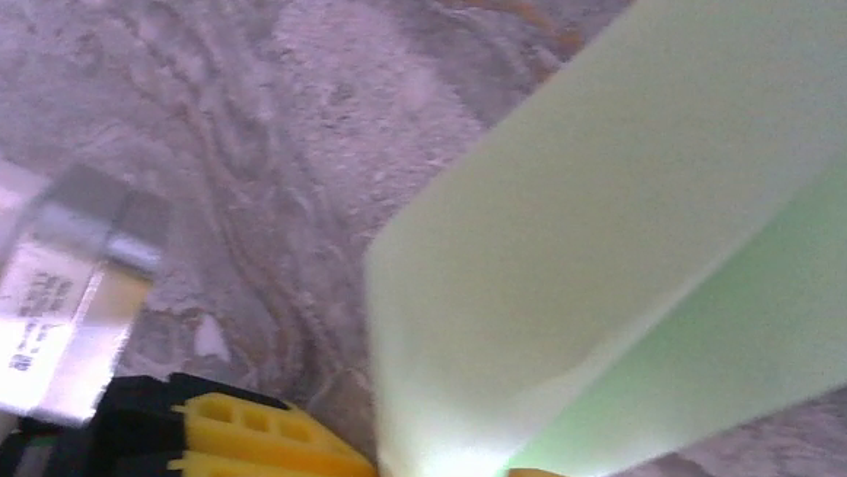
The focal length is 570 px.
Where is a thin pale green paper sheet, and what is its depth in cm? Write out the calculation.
Pixel: (534, 264)
Endpoints: (488, 135), (688, 294)
Span in the image = sqrt((688 - 488)**2 + (294 - 135)**2) = 256 px
Real span ~ 6.0 cm
Distance = focal length * real span / span in the image = 570 * 6.0 / 256 = 13.4 cm
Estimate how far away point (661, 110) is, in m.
0.116
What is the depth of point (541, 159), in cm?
13.3
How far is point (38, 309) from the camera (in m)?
0.101
